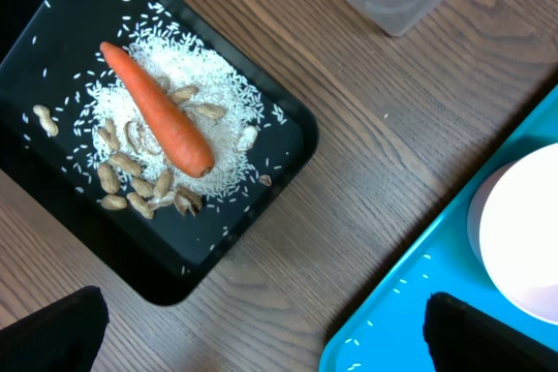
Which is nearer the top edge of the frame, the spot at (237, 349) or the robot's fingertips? The robot's fingertips
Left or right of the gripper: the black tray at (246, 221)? Left
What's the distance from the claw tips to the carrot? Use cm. Approx. 19.0 centimeters
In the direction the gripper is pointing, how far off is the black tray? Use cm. Approx. 16.4 centimeters
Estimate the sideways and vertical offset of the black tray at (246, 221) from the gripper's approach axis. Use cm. Left: 1.6 centimeters and down: 7.4 centimeters
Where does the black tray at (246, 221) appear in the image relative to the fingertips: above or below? Above
